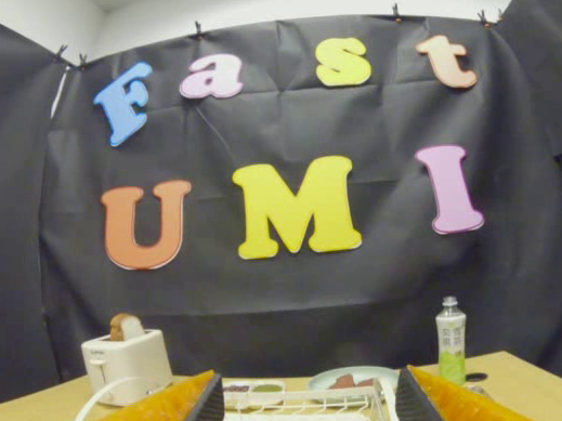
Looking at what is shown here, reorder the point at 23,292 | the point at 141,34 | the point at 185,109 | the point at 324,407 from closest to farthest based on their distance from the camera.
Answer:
the point at 324,407 → the point at 23,292 → the point at 185,109 → the point at 141,34

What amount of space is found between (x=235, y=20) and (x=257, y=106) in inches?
23.43

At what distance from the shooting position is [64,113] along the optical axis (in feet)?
3.611

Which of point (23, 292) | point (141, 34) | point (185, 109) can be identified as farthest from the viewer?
point (141, 34)

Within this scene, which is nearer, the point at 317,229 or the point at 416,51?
the point at 317,229

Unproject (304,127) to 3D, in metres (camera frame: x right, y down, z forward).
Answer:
(0.070, -0.300, 1.063)

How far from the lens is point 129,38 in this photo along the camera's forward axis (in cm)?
135.0

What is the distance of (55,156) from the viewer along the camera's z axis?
105.1cm

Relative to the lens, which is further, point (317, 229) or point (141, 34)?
point (141, 34)

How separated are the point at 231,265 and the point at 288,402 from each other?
0.483 metres

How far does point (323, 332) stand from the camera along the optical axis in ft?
2.917

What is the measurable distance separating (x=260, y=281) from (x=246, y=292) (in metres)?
0.053

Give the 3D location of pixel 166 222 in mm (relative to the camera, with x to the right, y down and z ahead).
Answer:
(-345, 36, 1008)

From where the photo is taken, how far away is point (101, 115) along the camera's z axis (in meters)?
1.134

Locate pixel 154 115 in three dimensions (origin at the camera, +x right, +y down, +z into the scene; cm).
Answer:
(-43.8, -38.0, 110.6)

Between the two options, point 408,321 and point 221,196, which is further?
point 221,196

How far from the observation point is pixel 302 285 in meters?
0.938

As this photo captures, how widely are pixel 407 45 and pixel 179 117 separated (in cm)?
89.0

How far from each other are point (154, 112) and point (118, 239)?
0.506m

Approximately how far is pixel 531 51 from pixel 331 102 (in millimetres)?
843

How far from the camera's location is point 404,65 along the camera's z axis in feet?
3.623

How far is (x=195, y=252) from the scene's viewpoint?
3.220ft

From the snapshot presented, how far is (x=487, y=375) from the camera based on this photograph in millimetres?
544
